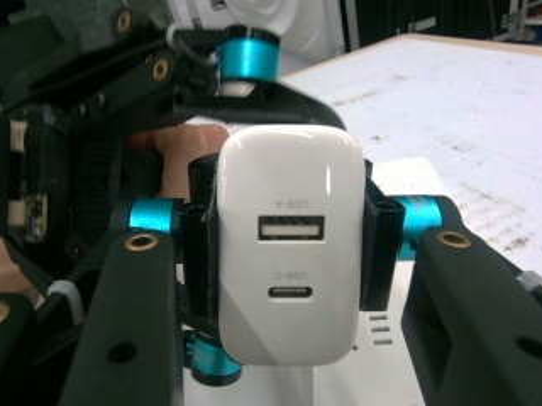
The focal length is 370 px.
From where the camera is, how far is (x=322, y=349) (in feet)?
0.281

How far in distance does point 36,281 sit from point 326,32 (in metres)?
1.822

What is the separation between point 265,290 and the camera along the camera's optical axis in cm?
8.3

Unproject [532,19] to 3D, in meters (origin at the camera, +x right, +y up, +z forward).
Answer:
(1.616, 1.141, 2.378)

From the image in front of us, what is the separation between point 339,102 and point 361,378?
390 millimetres

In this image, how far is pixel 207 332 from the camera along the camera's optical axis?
10.0 cm

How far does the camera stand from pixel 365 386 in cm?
14.6

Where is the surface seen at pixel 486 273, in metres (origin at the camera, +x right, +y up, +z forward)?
(0.038, -0.012, 0.067)

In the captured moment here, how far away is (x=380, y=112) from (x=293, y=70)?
57.69 inches

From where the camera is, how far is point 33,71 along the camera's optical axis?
0.402ft

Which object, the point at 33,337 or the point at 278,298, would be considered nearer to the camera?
the point at 33,337

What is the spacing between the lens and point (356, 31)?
1.776m

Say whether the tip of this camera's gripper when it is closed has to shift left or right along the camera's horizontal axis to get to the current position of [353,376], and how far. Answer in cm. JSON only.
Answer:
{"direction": "right", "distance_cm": 3.2}

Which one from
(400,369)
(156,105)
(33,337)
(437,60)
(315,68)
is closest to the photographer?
(33,337)

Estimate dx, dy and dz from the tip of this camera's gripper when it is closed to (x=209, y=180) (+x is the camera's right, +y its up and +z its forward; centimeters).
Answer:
(-1.7, 1.2, -2.1)

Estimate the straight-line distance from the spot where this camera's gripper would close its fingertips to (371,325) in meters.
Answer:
0.085

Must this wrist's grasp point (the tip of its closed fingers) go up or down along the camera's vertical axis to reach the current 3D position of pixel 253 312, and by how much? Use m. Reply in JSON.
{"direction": "down", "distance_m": 0.018}

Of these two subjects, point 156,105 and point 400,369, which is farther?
point 400,369

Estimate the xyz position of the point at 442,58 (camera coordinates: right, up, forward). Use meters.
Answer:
(0.237, 0.201, 0.523)

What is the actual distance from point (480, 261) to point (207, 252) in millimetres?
53

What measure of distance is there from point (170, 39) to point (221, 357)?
3.53 inches

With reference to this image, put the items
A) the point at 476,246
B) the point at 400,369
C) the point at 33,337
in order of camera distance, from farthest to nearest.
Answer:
the point at 400,369, the point at 476,246, the point at 33,337

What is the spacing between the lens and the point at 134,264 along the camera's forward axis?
0.065 m

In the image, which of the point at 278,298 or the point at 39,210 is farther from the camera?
the point at 39,210

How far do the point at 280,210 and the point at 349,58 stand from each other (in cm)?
63.0

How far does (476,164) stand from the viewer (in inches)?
11.86

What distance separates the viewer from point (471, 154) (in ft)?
1.032
